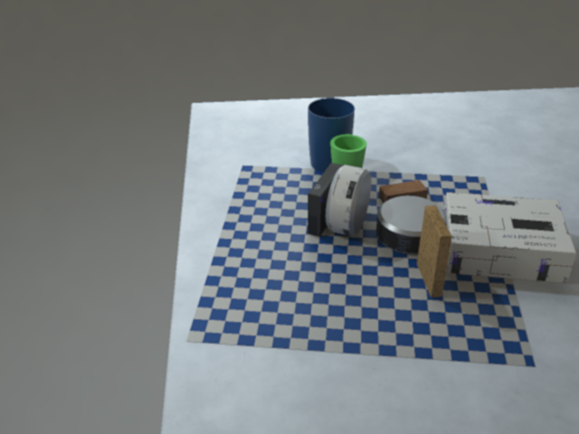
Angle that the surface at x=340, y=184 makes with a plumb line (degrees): 57 degrees
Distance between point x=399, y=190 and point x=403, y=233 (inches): 4.6 inches
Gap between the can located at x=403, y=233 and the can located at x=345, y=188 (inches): 0.7 inches
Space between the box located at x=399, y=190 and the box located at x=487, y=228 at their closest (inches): 1.9 inches
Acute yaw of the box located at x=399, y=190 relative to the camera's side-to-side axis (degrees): 15 degrees
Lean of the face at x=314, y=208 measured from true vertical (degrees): 0 degrees
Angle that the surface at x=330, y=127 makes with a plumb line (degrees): 1 degree
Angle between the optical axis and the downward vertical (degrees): 55 degrees
